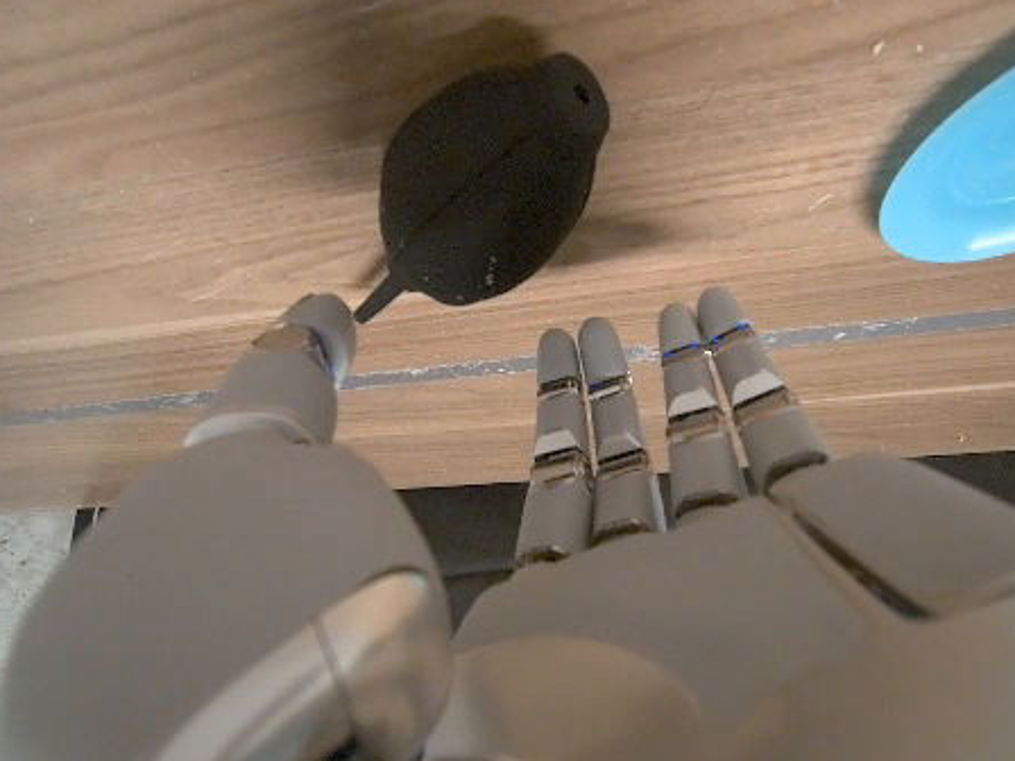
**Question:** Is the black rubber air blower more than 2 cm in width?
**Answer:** Yes.

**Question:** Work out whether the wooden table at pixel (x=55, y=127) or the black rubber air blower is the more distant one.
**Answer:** The wooden table.

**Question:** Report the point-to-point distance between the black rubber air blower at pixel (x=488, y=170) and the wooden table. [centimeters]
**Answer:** 14.2 cm.

